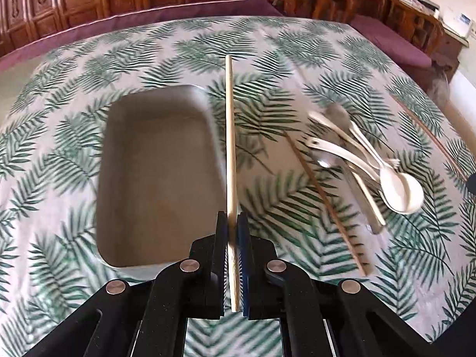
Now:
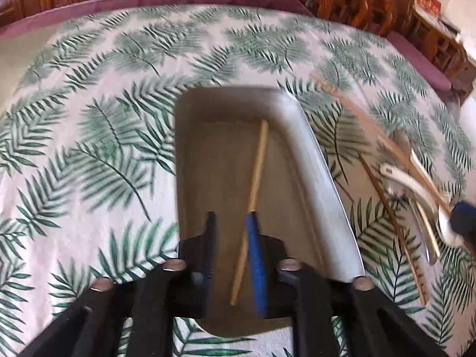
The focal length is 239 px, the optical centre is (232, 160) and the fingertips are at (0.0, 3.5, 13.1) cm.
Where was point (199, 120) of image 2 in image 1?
[137, 120]
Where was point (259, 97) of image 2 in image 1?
[178, 95]
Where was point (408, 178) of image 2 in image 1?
[339, 148]
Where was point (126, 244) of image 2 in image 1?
[80, 216]
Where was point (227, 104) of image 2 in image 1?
[153, 105]
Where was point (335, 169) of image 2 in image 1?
[254, 147]
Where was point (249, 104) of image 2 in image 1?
[171, 101]
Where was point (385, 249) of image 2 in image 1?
[307, 217]
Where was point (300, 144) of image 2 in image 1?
[209, 129]
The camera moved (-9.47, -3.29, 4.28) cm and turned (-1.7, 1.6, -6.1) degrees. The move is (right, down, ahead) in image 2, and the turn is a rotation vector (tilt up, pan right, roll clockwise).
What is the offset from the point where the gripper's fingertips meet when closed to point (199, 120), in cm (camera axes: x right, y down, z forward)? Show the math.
Match in image 1: (137, 120)
Lens distortion: too large to triangulate
Estimated depth ≈ 24.9 cm
Right of the camera = (x − centre x) × depth / focal length = (199 − 232) × 24.9 / 239 = -3.4 cm
Down from the camera = (y − centre y) × depth / focal length = (120 − 160) × 24.9 / 239 = -4.2 cm
Offset = (right, down, depth) − fingertips = (-3.4, -4.2, 24.9) − (0.0, 3.5, 13.1) = (-3.4, -7.7, 11.8) cm
Between the fingers? no
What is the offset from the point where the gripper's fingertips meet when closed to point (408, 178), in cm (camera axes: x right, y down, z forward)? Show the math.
Match in image 1: (339, 148)
Lens distortion: too large to triangulate
Estimated depth ≈ 23.2 cm
Right of the camera ≈ 21.3 cm
Down from the camera ≈ 2.2 cm
Offset = (right, down, depth) − fingertips = (21.3, 2.2, 23.2) − (0.0, 3.5, 13.1) = (21.3, -1.3, 10.1) cm
Between the fingers? no
